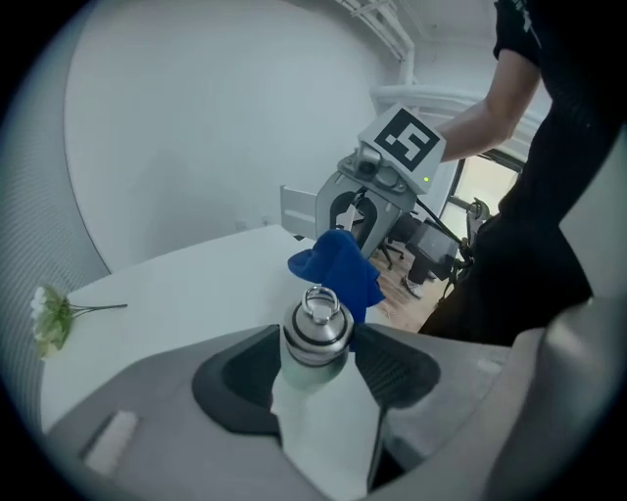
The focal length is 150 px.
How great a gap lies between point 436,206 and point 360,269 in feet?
7.836

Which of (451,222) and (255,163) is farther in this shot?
(451,222)

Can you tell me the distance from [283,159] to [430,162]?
134.8 cm

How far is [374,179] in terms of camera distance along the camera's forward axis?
15.0 cm

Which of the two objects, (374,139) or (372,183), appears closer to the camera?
(374,139)

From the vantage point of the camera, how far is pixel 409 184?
141 mm

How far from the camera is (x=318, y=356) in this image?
87 millimetres

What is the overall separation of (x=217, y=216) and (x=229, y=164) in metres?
0.415

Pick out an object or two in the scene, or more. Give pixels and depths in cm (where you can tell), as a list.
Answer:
- sprig (49, 316)
- cloth (338, 269): 15.1 cm
- steel drink bottle (315, 338): 8.9 cm
- white table (187, 295): 22.8 cm

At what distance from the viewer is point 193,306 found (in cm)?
21.3

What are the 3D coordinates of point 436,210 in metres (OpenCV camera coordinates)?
(1.733, -0.596, 1.721)

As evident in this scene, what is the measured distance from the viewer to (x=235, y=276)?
0.290 meters

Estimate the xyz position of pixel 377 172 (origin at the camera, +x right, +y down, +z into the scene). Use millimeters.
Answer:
(69, -89, 145)

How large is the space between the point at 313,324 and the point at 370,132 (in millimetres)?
184

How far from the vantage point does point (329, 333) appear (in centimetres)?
9.2

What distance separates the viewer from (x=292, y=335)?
9.2 centimetres

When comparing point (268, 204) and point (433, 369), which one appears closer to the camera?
point (433, 369)

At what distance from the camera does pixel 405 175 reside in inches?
5.13
